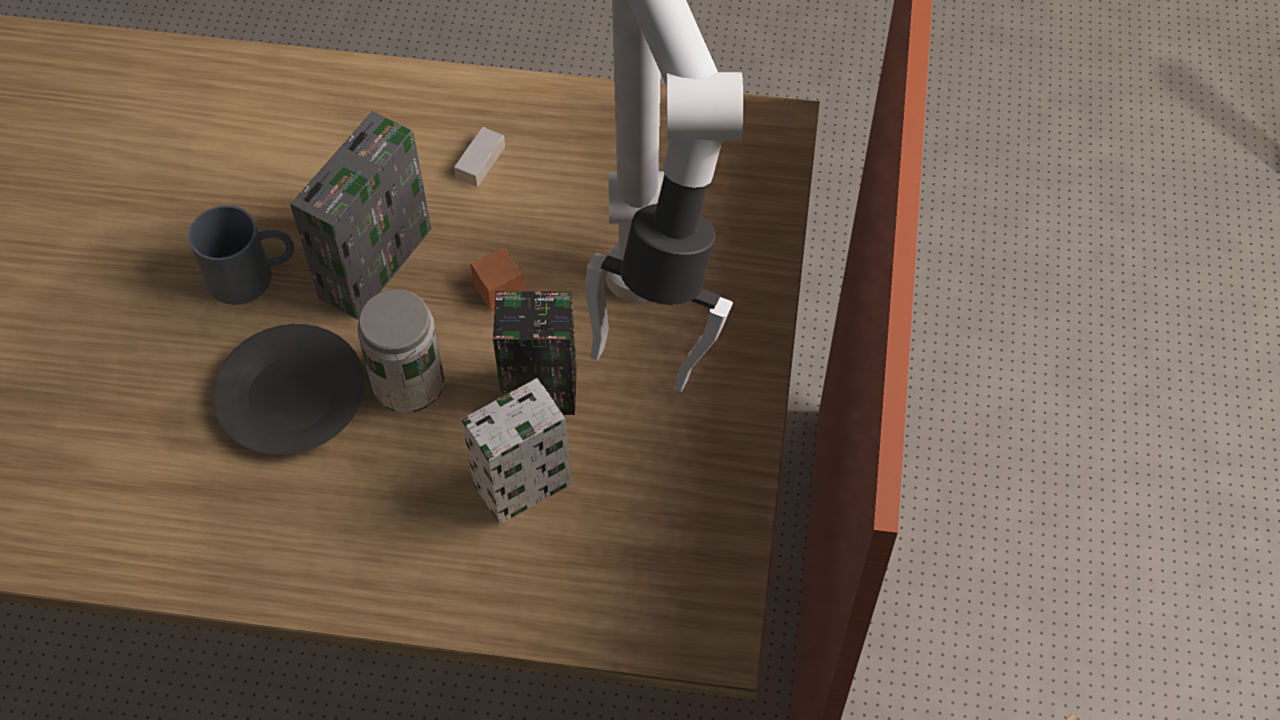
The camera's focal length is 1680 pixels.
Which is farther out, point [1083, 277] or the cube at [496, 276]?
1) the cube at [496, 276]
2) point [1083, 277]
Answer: 2) point [1083, 277]
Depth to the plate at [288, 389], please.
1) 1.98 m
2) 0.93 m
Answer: 1) 1.98 m
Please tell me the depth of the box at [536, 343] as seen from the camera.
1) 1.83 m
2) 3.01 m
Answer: 1) 1.83 m
